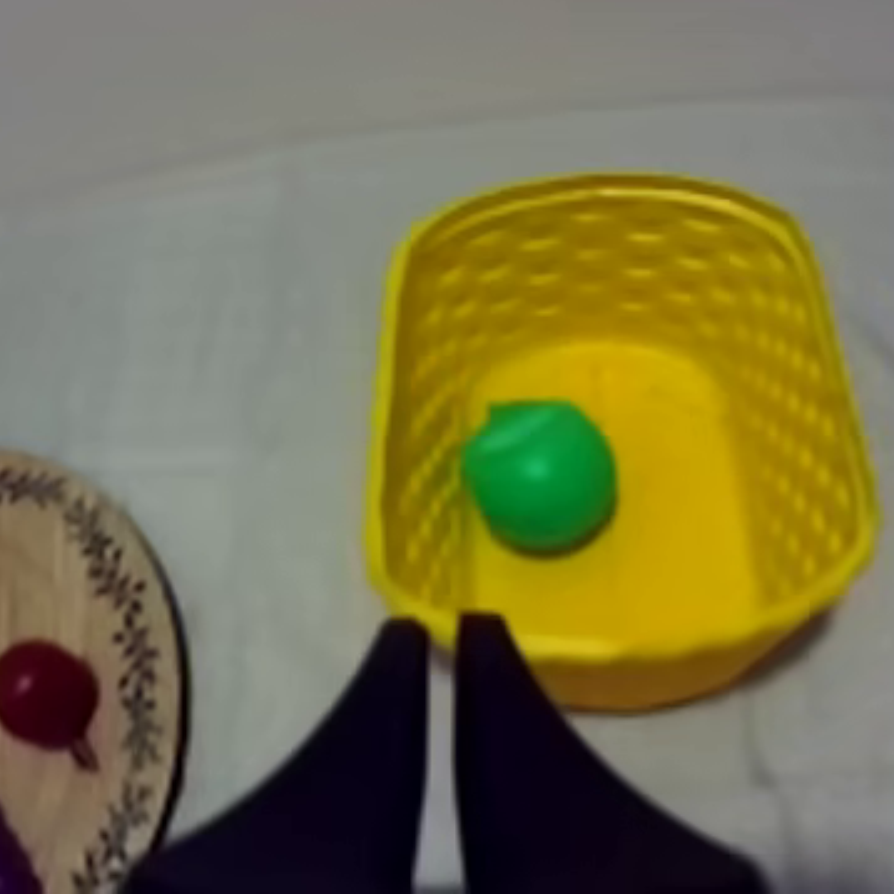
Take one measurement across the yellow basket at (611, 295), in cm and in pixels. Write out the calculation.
Real size ~ 17.7 cm
Edge pixels: (372, 443), (862, 443)
Size in the image = 862 - 372 = 490 px
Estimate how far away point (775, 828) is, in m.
0.352
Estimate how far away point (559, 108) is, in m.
0.588
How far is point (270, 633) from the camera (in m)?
0.420
